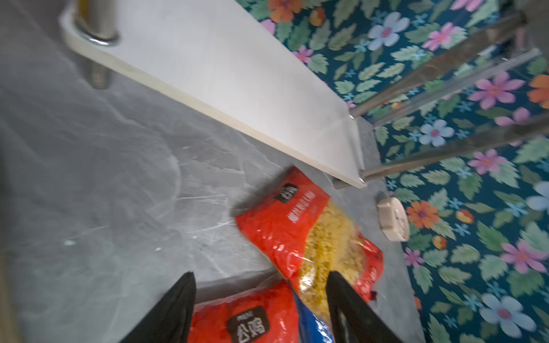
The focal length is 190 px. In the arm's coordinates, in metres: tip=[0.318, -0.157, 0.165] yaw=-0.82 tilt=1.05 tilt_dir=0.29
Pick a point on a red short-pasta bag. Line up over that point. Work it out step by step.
Red short-pasta bag: at (298, 226)
Going straight down, the gripper lands at: (170, 275)
Gap right in the picture ≈ 0.135 m
Gap up in the picture ≈ 0.052 m
Picture right, in the arm's axes = (cos(yaw), sin(yaw)) = (cos(-0.82), sin(-0.82)) = (0.682, -0.731)
Picture up, in the arm's axes = (-sin(yaw), cos(yaw)) = (0.731, 0.682)
Move = gap right × picture right + gap up × picture up = 0.135 × (0.682, -0.731) + 0.052 × (0.731, 0.682) = (0.130, -0.063) m
Target = tip + move = (0.318, -0.157) + (0.130, -0.063) = (0.448, -0.220) m
Length of the move = √(0.130² + (-0.063)²) = 0.144 m
Already lined up (within 0.02 m)? 0.144 ≥ 0.02, so no
